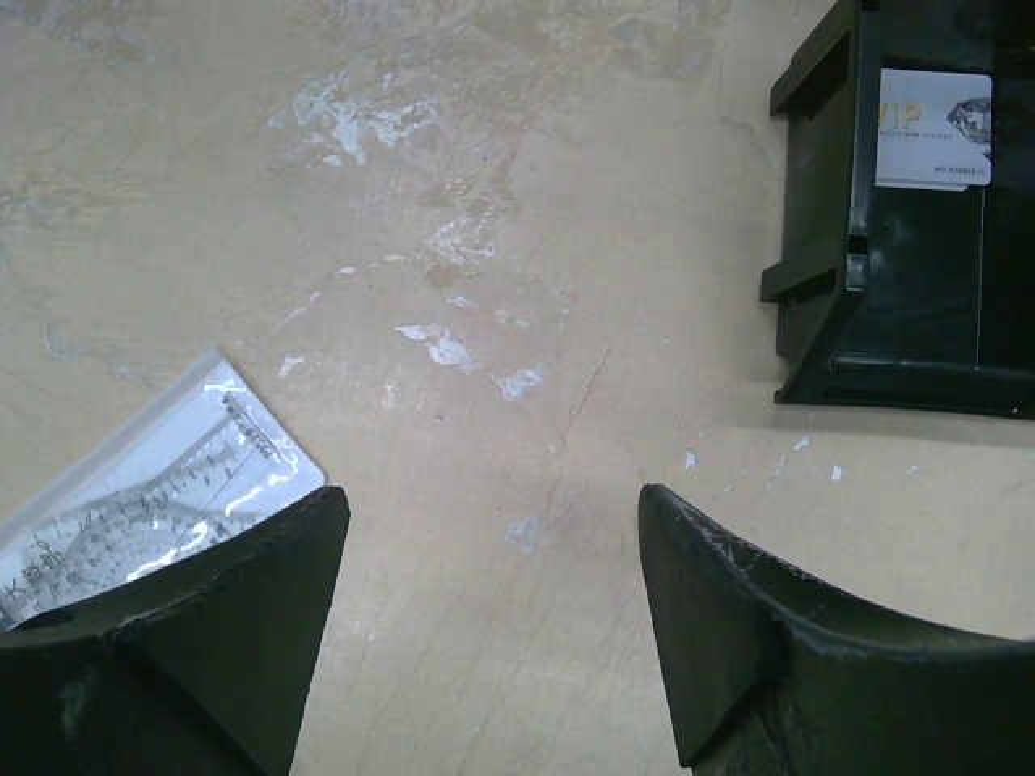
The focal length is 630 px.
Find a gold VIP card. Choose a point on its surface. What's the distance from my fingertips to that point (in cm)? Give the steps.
Where the fingertips would meet: at (490, 499), depth ~ 14.8 cm
Gold VIP card: at (935, 113), depth ~ 29.9 cm
Forward = object depth - fingertip depth = 29.9 - 14.8 = 15.1 cm
Right of the fingertips ~ 20.6 cm
Down from the fingertips ~ -15.9 cm
Total distance = sqrt(forward**2 + right**2 + down**2) = sqrt(15.1**2 + 20.6**2 + (-15.9)**2) = 30.1 cm
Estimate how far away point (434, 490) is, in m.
0.292
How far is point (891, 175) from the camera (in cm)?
29.8
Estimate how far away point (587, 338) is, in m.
0.297
